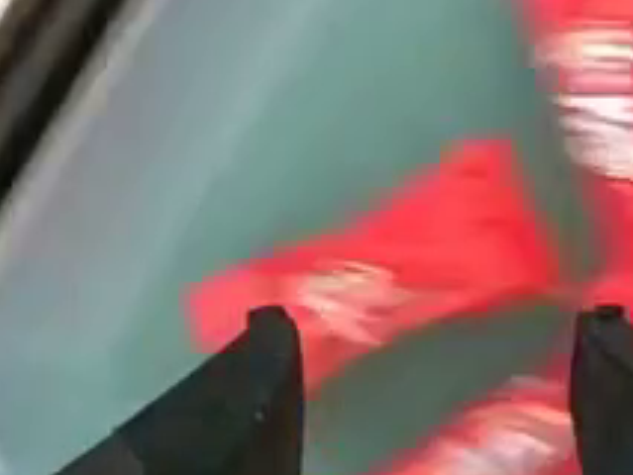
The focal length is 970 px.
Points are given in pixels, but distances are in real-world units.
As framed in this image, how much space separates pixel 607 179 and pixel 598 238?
19 millimetres

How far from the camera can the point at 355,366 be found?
21.9 centimetres

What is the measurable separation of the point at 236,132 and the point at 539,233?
0.239 ft

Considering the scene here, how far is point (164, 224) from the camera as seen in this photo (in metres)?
0.223

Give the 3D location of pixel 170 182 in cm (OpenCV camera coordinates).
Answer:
(-3.3, -1.3, 22.0)

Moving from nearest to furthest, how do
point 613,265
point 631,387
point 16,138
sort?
point 631,387
point 613,265
point 16,138

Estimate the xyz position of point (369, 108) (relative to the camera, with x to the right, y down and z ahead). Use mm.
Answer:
(12, -30, 219)

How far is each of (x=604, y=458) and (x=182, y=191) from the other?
0.145 m

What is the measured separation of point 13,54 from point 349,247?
0.288 feet

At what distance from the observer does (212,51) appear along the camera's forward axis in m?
0.201

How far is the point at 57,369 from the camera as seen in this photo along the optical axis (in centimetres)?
21.4

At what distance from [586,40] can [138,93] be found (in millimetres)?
88

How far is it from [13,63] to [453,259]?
0.354ft

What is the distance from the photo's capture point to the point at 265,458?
0.082 m

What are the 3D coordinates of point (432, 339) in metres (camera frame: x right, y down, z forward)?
(0.026, 0.022, 0.215)

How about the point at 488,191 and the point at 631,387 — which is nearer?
the point at 631,387

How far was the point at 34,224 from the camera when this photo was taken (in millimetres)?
176

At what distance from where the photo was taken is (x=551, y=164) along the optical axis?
20.8 cm

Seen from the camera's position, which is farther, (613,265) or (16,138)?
(16,138)

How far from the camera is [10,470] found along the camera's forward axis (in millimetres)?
193

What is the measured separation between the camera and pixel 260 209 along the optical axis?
0.739 feet

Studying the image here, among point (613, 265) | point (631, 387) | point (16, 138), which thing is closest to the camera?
point (631, 387)

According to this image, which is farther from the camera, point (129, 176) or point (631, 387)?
point (129, 176)
